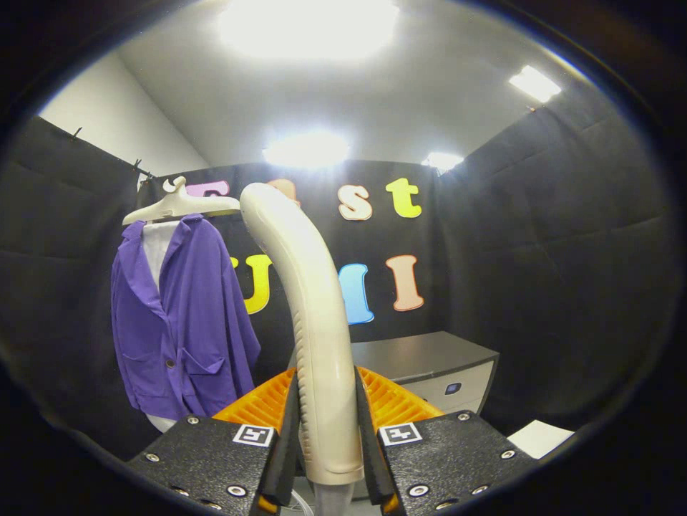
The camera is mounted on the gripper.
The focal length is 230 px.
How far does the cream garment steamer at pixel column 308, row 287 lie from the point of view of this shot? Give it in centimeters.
13 cm
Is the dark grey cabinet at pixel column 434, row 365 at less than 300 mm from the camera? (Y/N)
N
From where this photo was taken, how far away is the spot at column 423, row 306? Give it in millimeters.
1088 mm
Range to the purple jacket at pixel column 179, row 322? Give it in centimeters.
39 cm
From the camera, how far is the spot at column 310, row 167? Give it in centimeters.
122 cm
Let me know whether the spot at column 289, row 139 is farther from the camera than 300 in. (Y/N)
N
